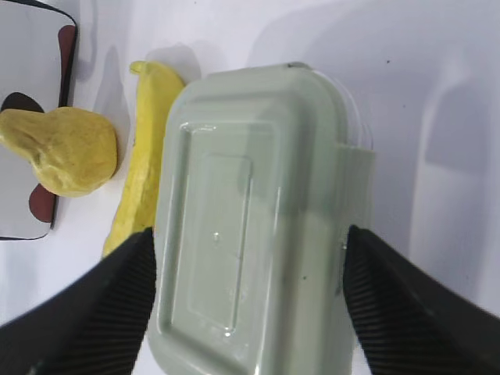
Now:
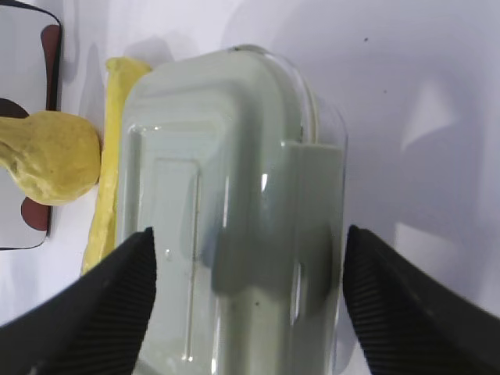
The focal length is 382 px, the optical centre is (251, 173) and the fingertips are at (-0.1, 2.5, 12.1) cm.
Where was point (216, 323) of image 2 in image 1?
[266, 294]
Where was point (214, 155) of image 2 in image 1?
[268, 153]
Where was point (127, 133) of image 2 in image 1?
[178, 130]
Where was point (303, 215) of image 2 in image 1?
[347, 205]
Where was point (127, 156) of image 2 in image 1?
[177, 151]
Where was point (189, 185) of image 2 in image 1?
[241, 178]
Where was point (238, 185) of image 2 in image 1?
[292, 179]
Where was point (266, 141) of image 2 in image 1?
[318, 143]
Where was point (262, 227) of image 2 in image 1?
[313, 214]
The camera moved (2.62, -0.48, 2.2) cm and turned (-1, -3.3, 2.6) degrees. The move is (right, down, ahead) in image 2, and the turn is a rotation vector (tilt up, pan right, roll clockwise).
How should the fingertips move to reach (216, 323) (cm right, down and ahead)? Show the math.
Same point in image 1: (266, 294)
Lens distortion: small
With the camera's turn undone = (266, 294) rotated by (1, 3.3, -2.6) degrees = (293, 286)
Parallax in x = 293 - 216 = 77 px
Pixels from centre = 293 - 251 = 42 px
Depth = (focal length * move right - pixels from centre * move ahead) / parallax = (382 * 2.62 - 42 * 2.2) / 77 = (1000.84 - 92.4) / 77 = 908.44 / 77 = 11.8 cm
Right of the camera = (x - centre x) * depth / focal length = (216 - 251) * 11.8 / 382 = -1.1 cm
Down from the camera = (y - centre y) * depth / focal length = (323 - 173) * 11.8 / 382 = 4.6 cm
Offset = (right, down, depth) - fingertips = (-1.1, 4.6, 11.8) - (-0.1, 2.5, 12.1) = (-1.0, 2.1, -0.3) cm
Is that point where the fingertips would close? maybe
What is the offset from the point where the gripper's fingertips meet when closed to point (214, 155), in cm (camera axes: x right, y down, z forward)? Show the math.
Same point in image 1: (268, 153)
Lens distortion: small
With the camera's turn undone = (268, 153) rotated by (1, 3.3, -2.6) degrees = (289, 145)
Parallax in x = 289 - 214 = 75 px
Pixels from centre = 289 - 251 = 38 px
Depth = (focal length * move right - pixels from centre * move ahead) / parallax = (382 * 2.62 - 38 * 2.2) / 75 = (1000.84 - 83.6) / 75 = 917.24 / 75 = 12.2 cm
Right of the camera = (x - centre x) * depth / focal length = (214 - 251) * 12.2 / 382 = -1.2 cm
Down from the camera = (y - centre y) * depth / focal length = (155 - 173) * 12.2 / 382 = -0.6 cm
Offset = (right, down, depth) - fingertips = (-1.2, -0.6, 12.2) - (-0.1, 2.5, 12.1) = (-1.1, -3.1, 0.1) cm
Is that point where the fingertips would close? no
